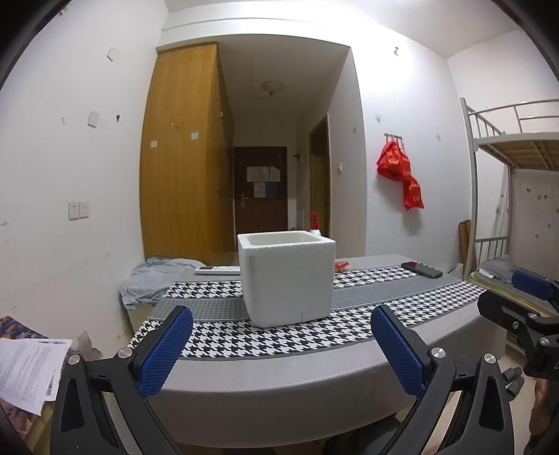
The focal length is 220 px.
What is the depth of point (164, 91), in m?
1.302
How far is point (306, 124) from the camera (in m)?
3.102
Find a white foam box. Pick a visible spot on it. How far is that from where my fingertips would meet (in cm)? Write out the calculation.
Where the fingertips would meet: at (280, 299), depth ≈ 13.1 cm
White foam box: at (286, 269), depth ≈ 38.3 cm
Ahead = object depth - fingertip depth = 38.3 - 13.1 = 25.2 cm
Right of the fingertips ≈ 0.9 cm
Down from the fingertips ≈ 1.1 cm
Total distance = √(ahead² + right² + down²) = √(25.2² + 0.9² + 1.1²) = 25.2 cm
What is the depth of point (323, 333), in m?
0.374
